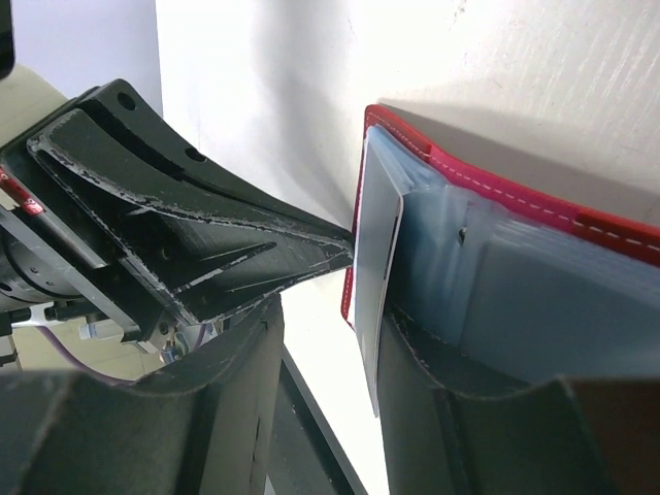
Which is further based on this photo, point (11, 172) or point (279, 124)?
point (279, 124)

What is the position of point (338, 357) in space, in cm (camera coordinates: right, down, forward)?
(0.4, 5.8, 22.3)

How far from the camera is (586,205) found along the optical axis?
96 mm

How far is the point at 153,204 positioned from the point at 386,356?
99mm

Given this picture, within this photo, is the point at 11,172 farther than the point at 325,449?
No

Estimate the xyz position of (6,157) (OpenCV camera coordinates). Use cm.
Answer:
(-10.3, -3.0, 12.7)

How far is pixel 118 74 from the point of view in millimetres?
587

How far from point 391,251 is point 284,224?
0.199 ft

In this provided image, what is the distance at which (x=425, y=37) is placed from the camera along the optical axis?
5.16 inches

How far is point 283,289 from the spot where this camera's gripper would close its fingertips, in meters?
0.04

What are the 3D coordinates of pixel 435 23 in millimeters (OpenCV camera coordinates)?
(33, -73, 126)

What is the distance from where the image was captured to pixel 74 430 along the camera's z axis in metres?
0.03

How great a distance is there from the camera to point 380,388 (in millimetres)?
119

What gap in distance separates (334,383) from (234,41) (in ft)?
0.79

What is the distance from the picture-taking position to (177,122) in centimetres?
50.2

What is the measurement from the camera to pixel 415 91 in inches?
5.47

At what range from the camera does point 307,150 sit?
0.21 m

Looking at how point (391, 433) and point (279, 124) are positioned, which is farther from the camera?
point (279, 124)

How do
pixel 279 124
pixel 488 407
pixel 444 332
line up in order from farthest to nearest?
pixel 279 124, pixel 444 332, pixel 488 407

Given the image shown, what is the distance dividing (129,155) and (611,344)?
0.16 meters

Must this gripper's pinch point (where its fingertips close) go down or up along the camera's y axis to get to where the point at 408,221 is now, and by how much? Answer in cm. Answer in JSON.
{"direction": "up", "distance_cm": 2.7}

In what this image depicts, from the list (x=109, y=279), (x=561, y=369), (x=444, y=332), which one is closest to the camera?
(x=561, y=369)

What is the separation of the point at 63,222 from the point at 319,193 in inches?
4.48

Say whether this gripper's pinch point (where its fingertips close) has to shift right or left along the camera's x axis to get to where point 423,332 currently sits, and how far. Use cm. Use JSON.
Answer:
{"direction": "right", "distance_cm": 2.5}

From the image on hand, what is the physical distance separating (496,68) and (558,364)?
8.0 cm

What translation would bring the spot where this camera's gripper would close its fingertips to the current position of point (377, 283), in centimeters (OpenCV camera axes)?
(1.6, -0.8, -1.9)

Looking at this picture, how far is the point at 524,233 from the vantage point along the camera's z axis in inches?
3.86
